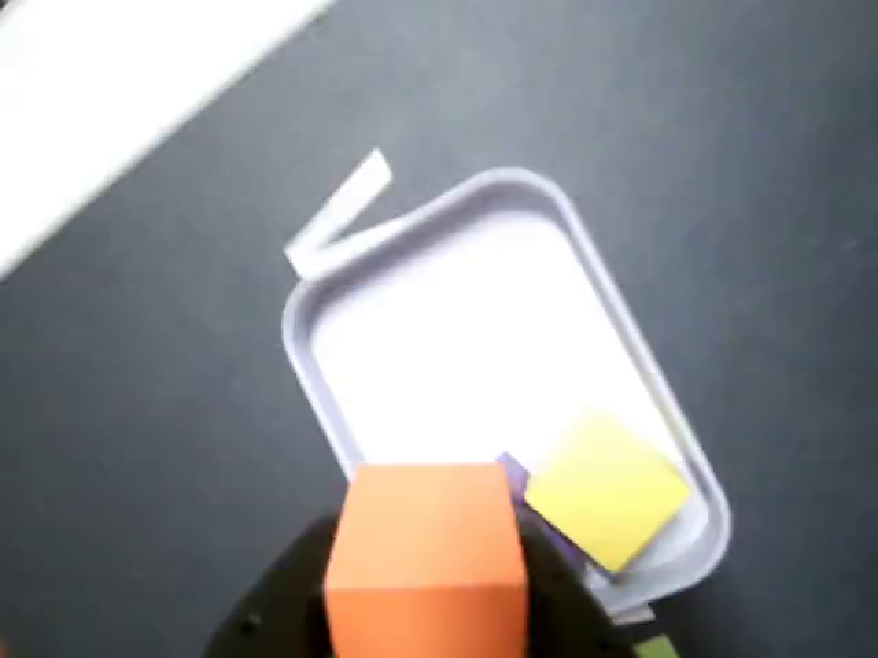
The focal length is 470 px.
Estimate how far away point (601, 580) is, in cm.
19.6
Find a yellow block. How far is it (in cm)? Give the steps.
Location: (607, 491)
Edges: (565, 535), (649, 445)
Size in the image = √((649 - 565)² + (535 - 445)²) = 123 px
Actual size ≈ 4.5 cm
Depth = focal length · actual size / size in the image = 470 · 4.5 / 123 = 17.2 cm
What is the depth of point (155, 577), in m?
0.26
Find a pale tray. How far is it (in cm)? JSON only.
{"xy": [309, 329], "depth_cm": 23.5}
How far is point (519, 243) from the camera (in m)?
0.22
